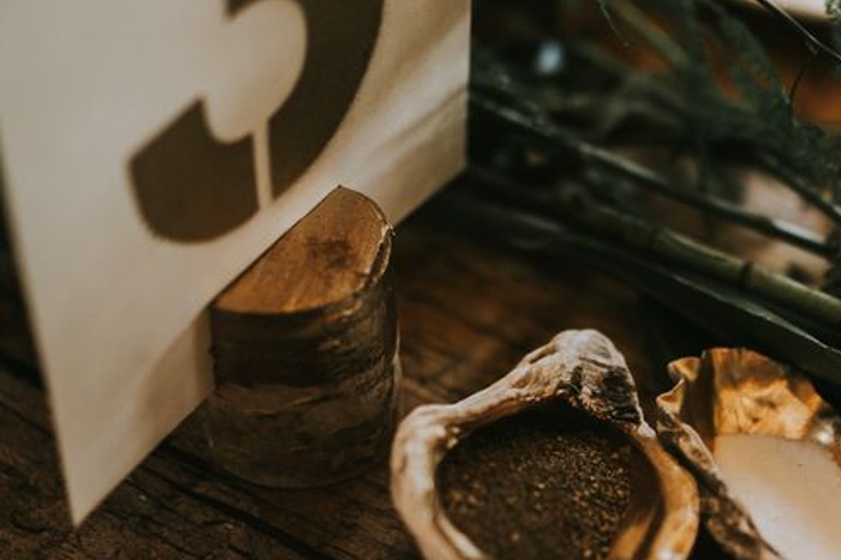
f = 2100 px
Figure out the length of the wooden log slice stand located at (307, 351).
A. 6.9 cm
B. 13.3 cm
A.
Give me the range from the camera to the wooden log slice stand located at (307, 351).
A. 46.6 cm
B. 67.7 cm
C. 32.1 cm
A.
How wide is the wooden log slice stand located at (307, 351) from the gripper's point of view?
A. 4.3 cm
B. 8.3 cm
A.
